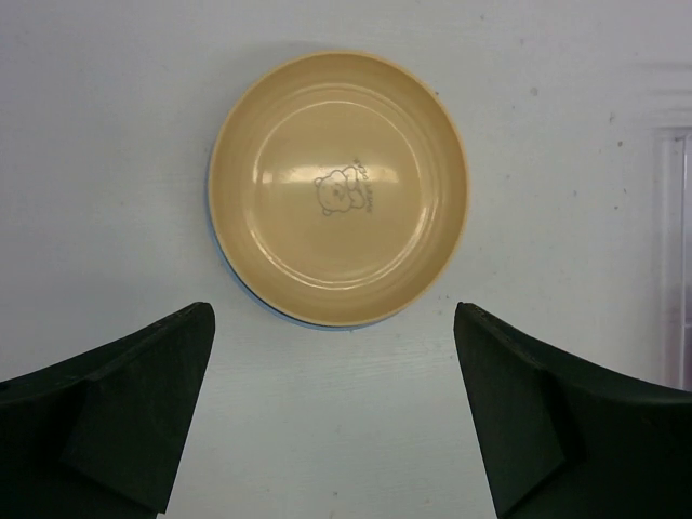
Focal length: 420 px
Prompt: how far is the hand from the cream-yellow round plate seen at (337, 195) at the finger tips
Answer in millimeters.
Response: 202 mm

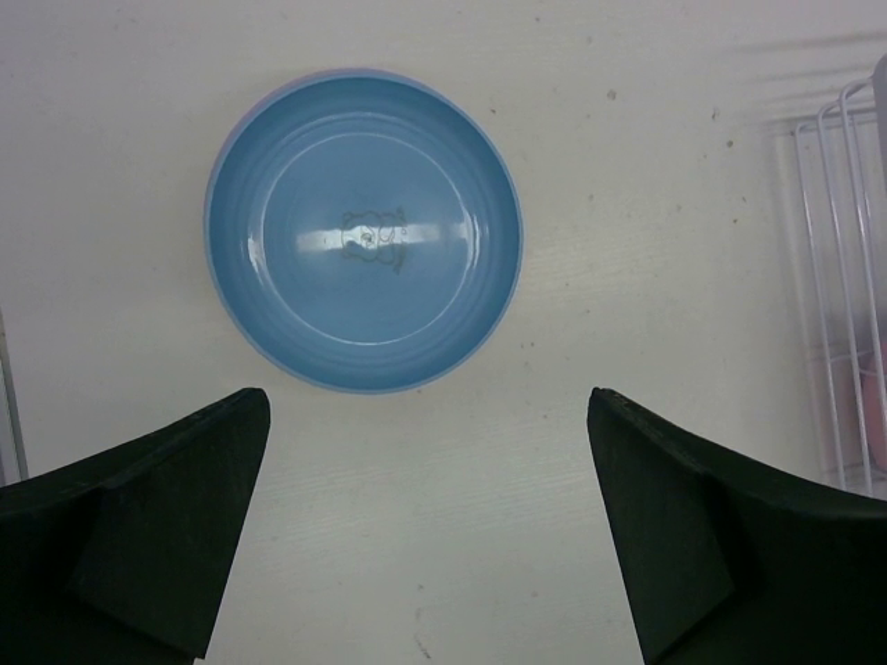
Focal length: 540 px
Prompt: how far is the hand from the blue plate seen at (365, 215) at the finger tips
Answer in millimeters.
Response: 255 mm

